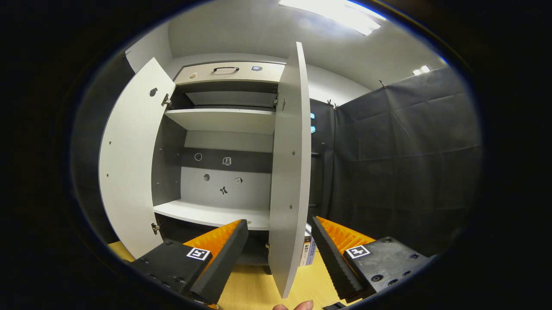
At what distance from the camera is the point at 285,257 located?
0.20 metres

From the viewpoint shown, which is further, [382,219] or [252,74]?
[382,219]

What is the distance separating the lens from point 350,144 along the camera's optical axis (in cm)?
107.8

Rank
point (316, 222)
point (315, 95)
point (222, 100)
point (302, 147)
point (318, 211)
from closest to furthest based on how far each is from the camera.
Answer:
point (316, 222), point (302, 147), point (222, 100), point (318, 211), point (315, 95)

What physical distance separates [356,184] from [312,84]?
153.3 cm

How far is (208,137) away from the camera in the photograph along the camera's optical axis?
69.0cm

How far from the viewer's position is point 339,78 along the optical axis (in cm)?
183.1

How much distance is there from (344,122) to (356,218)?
0.99 metres

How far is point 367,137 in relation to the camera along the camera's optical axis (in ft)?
2.99

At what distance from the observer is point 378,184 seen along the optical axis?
0.77 meters

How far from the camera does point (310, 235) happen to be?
53.6 centimetres

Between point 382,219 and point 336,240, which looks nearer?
point 336,240

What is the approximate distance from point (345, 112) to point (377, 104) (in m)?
0.38

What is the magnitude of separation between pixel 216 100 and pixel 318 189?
109.5cm

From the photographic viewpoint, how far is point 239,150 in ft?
2.35

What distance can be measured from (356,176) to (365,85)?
97.17 inches

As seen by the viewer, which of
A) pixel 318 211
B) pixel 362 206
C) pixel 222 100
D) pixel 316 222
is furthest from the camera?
pixel 318 211

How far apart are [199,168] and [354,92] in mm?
2503

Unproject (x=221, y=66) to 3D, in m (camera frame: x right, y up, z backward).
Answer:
(-0.257, 0.482, -0.459)

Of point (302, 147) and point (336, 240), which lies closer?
point (336, 240)

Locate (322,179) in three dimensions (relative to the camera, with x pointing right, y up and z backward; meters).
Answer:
(0.405, -0.212, -1.167)

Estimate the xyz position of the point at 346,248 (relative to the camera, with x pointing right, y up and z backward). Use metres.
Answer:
(0.051, -0.076, -0.072)

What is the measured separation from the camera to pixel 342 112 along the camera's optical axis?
46.87 inches
